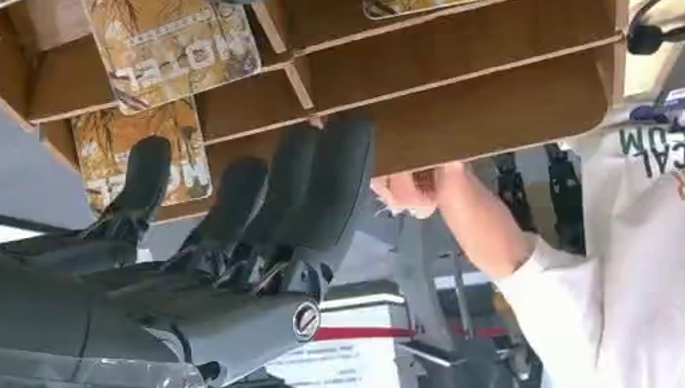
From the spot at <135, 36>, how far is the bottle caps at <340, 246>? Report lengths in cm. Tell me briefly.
The camera can't see the bottle caps from here.

